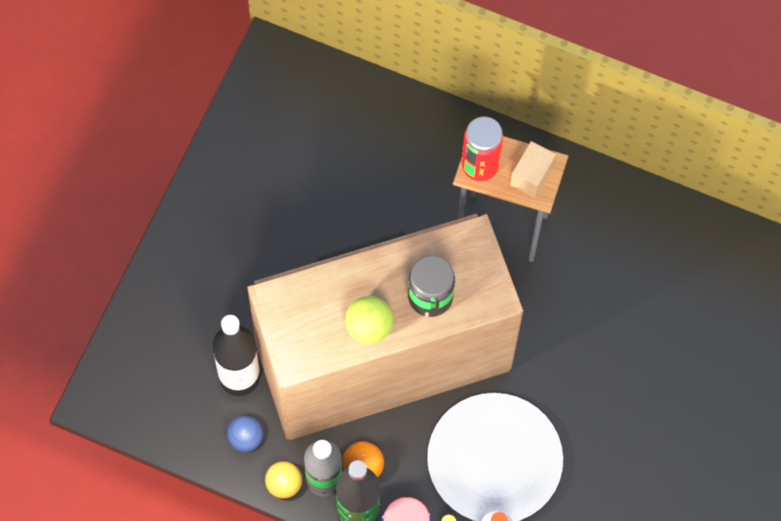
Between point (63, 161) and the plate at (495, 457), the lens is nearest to the plate at (495, 457).
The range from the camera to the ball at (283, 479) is 13 ft.
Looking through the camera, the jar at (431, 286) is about 12 ft away.
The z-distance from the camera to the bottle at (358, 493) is 12 ft.
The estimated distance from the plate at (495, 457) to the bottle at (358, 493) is 1 ft.
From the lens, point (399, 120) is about 14 ft away.
